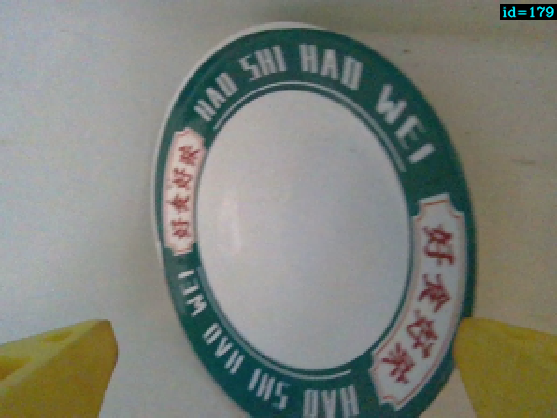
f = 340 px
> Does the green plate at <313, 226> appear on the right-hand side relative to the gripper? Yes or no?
Yes
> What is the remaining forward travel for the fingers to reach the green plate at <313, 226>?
82 mm
